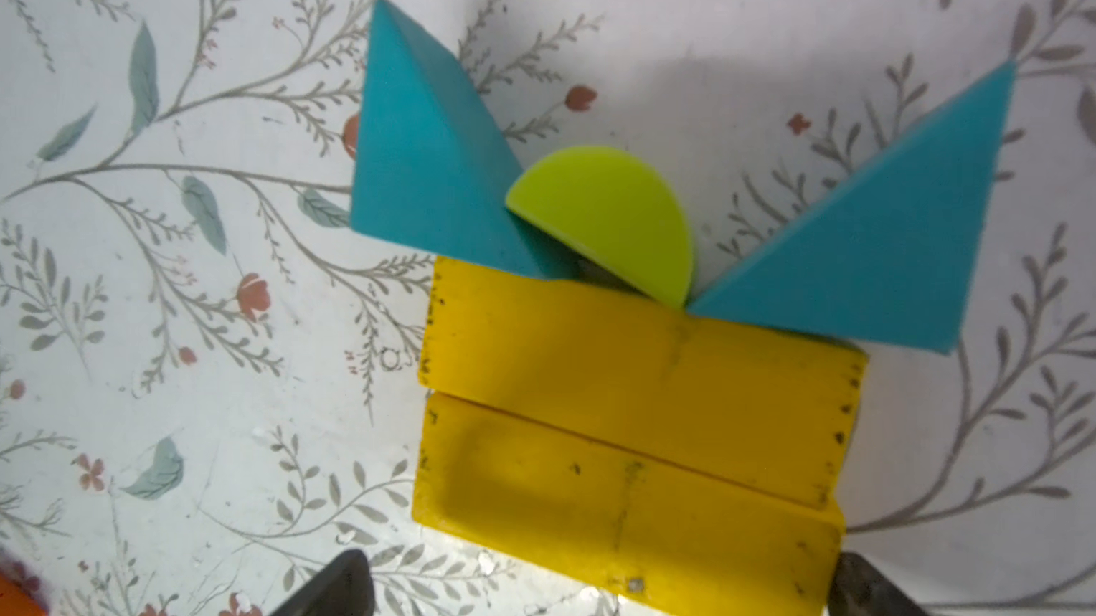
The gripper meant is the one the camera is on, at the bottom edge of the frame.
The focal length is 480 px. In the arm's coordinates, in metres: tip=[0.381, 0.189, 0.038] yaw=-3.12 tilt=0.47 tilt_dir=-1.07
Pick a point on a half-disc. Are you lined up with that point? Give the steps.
Half-disc: pixel (612, 223)
Going straight down, the gripper lands at: (612, 564)
Error right in the picture ≈ 0.002 m
Error up in the picture ≈ 0.065 m
Picture right, in the arm's axes = (cos(yaw), sin(yaw)) = (cos(-3.12), sin(-3.12)) = (-1.000, -0.022)
Picture up, in the arm's axes = (-sin(yaw), cos(yaw)) = (0.022, -1.000)
Move = error right * picture right + error up * picture up = 0.002 * (-1.000, -0.022) + 0.065 * (0.022, -1.000) = (-0.001, -0.065) m
New position = tip + move = (0.381, 0.189) + (-0.001, -0.065) = (0.380, 0.124) m
Length of the move = sqrt((-0.001)^2 + (-0.065)^2) = 0.065 m
Lined up (within 0.02 m)? 0.065 >= 0.02, so no
